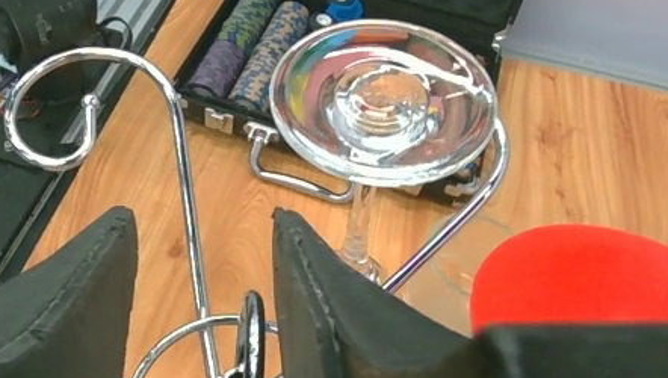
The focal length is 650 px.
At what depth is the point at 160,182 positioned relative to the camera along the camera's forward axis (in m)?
0.58

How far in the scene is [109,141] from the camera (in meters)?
0.60

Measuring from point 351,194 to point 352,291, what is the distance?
19.89 inches

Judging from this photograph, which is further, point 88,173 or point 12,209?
point 88,173

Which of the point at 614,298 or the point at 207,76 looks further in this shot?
the point at 207,76

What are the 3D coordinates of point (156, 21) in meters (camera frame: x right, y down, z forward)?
(-0.208, -0.196, 0.729)

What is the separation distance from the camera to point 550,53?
2.715 ft

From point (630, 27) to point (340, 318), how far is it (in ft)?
2.65

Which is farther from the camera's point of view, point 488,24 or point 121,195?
point 488,24

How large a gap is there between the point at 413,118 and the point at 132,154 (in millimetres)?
447

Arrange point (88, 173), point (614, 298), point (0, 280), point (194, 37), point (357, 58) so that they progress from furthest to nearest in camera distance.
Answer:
1. point (194, 37)
2. point (88, 173)
3. point (0, 280)
4. point (357, 58)
5. point (614, 298)

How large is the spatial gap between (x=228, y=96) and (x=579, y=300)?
0.47 meters

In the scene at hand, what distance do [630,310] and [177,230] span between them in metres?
0.43

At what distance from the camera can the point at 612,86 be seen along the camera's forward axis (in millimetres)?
754

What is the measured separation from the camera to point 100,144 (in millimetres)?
597

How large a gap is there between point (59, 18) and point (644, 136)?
586 mm

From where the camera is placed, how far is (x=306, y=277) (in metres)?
0.10

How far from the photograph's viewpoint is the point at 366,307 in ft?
0.30

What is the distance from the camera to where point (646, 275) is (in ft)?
0.63

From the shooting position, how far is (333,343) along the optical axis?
0.254 feet

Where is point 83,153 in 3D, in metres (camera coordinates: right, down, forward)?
(-0.222, -0.031, 0.549)

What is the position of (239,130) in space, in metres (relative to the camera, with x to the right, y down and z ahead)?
(-0.090, -0.055, 0.606)

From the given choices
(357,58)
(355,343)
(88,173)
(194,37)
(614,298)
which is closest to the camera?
(355,343)
